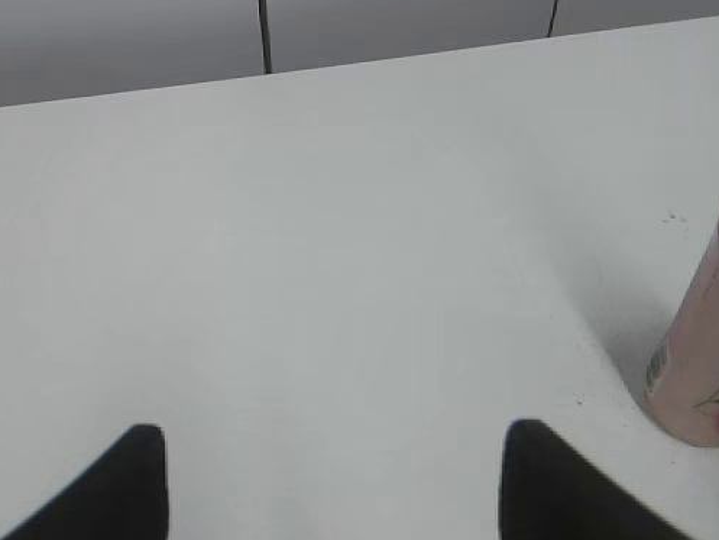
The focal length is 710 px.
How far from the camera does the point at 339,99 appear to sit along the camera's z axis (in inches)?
25.74

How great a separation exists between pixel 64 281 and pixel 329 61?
412mm

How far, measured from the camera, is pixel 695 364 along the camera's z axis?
1.240 ft

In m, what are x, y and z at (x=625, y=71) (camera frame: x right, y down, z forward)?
(0.251, -0.188, 0.693)

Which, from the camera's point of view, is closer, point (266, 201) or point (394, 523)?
point (394, 523)

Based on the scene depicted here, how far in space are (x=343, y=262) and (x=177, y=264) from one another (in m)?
0.116

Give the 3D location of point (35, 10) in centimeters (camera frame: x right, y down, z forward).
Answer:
(-30.8, -24.6, 66.3)

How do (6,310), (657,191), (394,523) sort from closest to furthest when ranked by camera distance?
(394,523), (6,310), (657,191)

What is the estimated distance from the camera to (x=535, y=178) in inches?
22.40

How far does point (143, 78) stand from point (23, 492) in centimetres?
48.9

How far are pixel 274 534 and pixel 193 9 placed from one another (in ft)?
1.752

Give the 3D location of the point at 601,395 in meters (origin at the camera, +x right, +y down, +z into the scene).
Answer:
(0.139, 0.072, 0.422)

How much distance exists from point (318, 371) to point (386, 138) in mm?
256

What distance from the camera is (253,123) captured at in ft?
2.033

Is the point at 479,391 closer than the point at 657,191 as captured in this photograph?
Yes

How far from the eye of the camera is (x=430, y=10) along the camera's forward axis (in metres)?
0.760

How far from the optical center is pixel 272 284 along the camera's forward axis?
47.6cm

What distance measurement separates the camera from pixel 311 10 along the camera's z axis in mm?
727

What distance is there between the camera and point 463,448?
39.2 cm

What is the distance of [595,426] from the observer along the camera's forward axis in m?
0.407

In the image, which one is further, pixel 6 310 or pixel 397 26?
pixel 397 26

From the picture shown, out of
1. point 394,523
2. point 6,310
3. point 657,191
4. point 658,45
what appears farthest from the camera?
point 658,45

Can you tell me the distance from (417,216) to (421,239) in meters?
0.026
